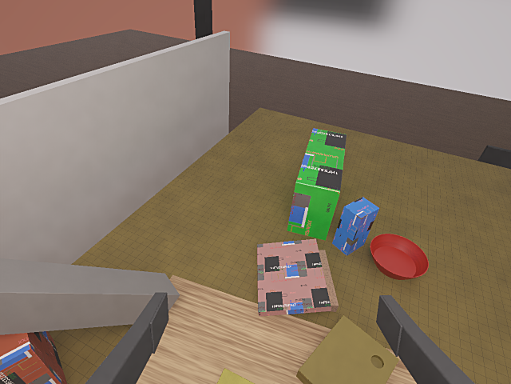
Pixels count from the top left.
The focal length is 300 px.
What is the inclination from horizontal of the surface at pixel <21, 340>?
0°

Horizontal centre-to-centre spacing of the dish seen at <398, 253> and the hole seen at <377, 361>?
18.5 centimetres

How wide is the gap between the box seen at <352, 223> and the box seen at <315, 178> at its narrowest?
1.2 centimetres

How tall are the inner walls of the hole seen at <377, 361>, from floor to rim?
0.5 centimetres

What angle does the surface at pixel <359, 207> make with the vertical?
90°

